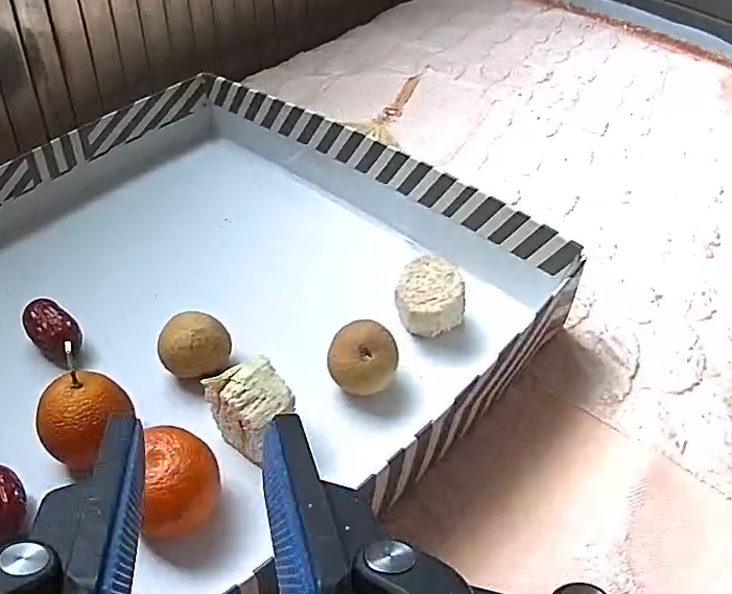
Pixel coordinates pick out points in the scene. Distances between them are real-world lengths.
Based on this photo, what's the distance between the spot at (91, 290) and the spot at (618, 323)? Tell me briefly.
The distance is about 22.0 cm.
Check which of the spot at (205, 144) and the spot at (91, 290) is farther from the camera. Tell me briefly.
The spot at (205, 144).
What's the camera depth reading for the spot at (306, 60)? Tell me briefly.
43.3 cm, roughly.
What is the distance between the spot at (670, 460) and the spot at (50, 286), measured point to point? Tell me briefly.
The distance is about 25.6 cm.
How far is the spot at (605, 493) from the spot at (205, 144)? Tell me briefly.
About 26.3 cm, straight-line.
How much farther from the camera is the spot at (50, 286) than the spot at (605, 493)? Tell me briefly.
5.7 cm, approximately.
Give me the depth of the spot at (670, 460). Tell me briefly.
20.4 cm or so.
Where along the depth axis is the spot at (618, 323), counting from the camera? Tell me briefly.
I'd say 25.1 cm.
